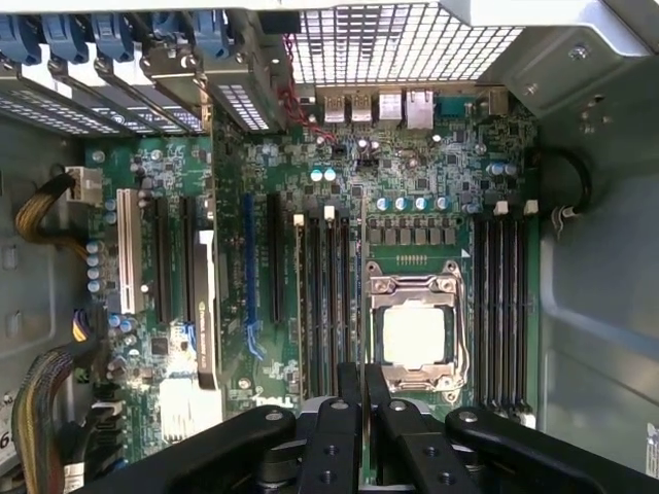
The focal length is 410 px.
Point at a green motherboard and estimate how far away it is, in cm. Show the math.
Position in the image: (266, 232)
Edges: (93, 296), (537, 244)
Apparent size = sqrt((537 - 93)**2 + (296 - 244)**2) = 447 px
Real size ~ 31.9 cm
Depth = focal length * real size / apparent size = 410 * 31.9 / 447 = 29.3 cm
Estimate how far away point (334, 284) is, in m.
0.285
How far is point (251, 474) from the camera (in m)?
0.094
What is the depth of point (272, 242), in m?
0.285
